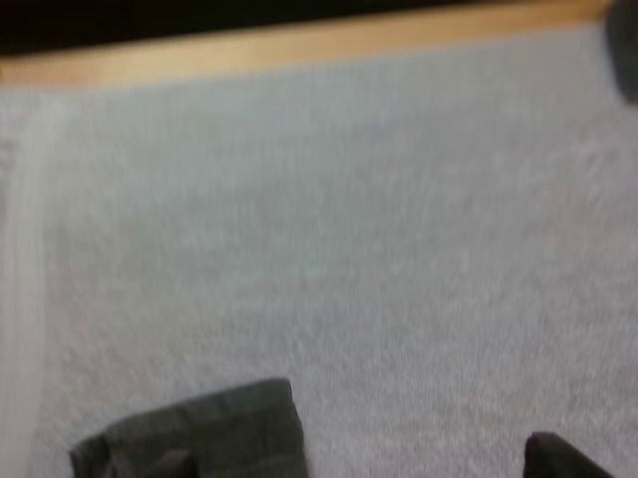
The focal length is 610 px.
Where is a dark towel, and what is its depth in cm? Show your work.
Pixel: (242, 432)
Edges: (107, 428), (301, 428)
Size in the image = 301 - 107 = 194 px
Physical size ≈ 12.3 cm
Depth = focal length · physical size / size in the image = 610 · 12.3 / 194 = 38.7 cm
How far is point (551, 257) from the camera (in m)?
0.51
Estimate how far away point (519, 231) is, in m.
0.53
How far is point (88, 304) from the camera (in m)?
0.48
